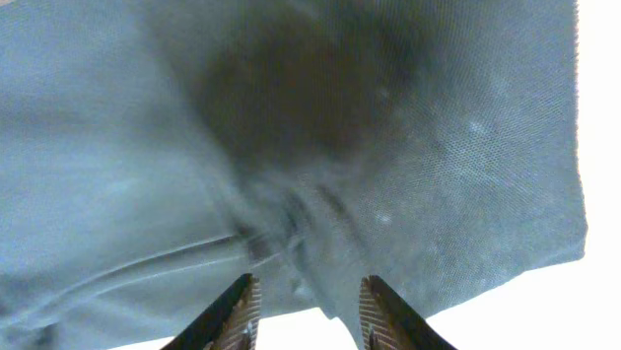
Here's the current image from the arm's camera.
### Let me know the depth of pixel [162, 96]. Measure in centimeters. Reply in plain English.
Around 13.3 centimeters.

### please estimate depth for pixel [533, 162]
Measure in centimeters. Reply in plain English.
13.8 centimeters.

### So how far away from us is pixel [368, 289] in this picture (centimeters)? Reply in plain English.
8.5 centimeters.

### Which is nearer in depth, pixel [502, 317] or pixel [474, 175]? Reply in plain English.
Pixel [474, 175], it seems.

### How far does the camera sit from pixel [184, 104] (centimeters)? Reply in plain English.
13.4 centimeters.

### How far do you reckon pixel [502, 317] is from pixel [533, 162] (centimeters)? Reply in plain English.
~9.8 centimeters

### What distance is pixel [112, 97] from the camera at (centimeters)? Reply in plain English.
I'd say 13.4 centimeters.

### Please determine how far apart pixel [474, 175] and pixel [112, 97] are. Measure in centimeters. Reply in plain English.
About 16.1 centimeters, straight-line.

